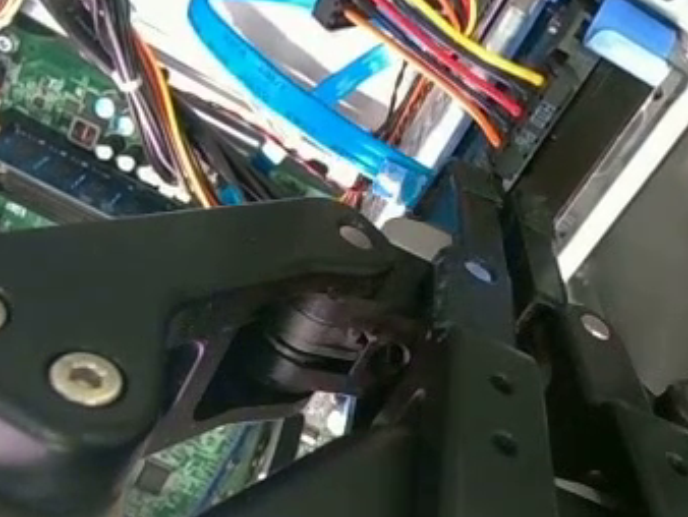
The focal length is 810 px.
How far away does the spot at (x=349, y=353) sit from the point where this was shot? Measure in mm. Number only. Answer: 113
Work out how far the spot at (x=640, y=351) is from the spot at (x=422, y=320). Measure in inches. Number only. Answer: 6.4
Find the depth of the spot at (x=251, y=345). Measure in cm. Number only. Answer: 11.0
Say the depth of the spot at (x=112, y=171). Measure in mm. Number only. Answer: 330
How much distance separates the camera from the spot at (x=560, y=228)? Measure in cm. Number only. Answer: 17.6
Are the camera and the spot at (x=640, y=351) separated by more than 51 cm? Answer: no
